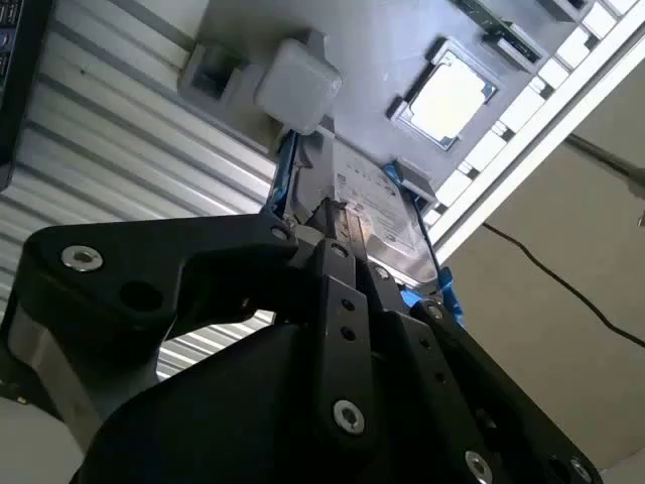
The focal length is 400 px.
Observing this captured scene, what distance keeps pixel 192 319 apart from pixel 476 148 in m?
0.29

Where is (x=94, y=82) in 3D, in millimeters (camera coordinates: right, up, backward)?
(-169, 117, -294)

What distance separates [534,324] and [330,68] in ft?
5.43

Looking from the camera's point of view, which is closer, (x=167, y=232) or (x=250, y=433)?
(x=250, y=433)

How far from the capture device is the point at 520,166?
1.089 feet

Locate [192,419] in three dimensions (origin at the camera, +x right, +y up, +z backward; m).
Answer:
(-0.020, -0.028, -0.061)

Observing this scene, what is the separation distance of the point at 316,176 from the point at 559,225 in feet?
4.39

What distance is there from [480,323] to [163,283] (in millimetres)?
1640

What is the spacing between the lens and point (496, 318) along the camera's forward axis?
5.034ft

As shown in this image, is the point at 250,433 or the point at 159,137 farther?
the point at 159,137

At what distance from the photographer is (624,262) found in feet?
4.57

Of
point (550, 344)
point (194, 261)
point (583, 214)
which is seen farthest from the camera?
point (550, 344)

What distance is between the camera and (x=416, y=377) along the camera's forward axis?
0.08m

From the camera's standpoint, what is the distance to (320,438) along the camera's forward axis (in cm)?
6.1

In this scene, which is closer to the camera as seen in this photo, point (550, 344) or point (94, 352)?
point (94, 352)

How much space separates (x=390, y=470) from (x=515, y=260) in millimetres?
1472

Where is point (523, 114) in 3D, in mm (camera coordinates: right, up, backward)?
(158, 98, -309)

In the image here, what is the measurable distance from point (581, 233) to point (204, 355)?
133.5cm

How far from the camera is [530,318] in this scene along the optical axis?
1.54 meters

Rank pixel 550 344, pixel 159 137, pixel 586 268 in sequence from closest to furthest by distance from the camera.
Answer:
pixel 159 137
pixel 586 268
pixel 550 344

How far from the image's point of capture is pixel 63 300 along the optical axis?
0.07 metres

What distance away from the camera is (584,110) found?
1.004 ft

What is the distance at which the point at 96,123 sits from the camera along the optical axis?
310 millimetres
